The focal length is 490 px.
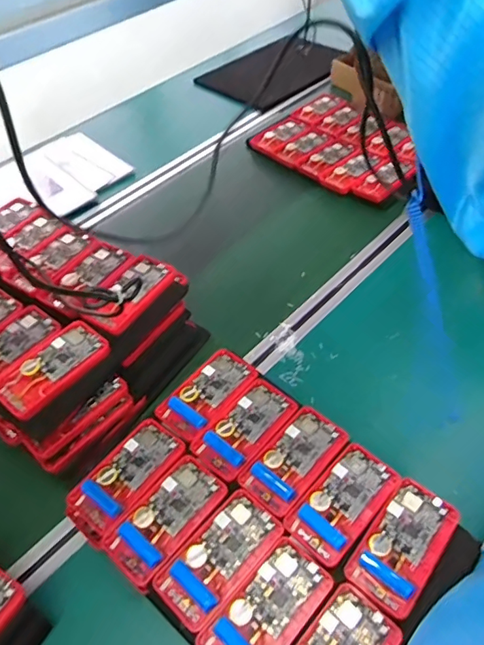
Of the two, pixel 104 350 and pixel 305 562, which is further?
pixel 104 350

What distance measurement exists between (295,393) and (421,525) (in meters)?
0.21

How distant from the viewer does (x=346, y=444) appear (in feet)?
1.76

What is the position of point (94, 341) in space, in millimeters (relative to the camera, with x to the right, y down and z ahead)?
(-169, 22, 558)

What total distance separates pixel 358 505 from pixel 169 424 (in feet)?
0.72

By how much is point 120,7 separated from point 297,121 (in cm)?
79.4

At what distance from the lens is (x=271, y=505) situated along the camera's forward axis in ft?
1.62

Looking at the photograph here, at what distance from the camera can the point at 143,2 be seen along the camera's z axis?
0.33 m

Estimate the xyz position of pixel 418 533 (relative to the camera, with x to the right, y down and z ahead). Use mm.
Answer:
(171, 205, 474)

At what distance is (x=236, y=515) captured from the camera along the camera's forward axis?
19.26 inches

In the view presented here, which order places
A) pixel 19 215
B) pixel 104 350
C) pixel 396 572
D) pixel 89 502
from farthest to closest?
pixel 19 215
pixel 104 350
pixel 89 502
pixel 396 572

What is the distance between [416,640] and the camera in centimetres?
33.8

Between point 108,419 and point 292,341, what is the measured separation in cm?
26.4

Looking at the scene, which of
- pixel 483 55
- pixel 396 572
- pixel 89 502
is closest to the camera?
pixel 483 55

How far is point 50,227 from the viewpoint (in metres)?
0.71

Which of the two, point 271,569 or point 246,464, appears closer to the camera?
point 271,569

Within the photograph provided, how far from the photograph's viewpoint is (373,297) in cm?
65.0

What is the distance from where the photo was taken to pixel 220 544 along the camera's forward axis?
474mm

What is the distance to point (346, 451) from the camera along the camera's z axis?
0.53 meters

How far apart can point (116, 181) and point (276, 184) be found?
34.9 centimetres

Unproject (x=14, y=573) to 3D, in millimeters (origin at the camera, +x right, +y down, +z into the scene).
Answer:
(-240, 264, 515)

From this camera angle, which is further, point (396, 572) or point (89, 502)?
point (89, 502)

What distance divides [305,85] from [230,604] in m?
1.06
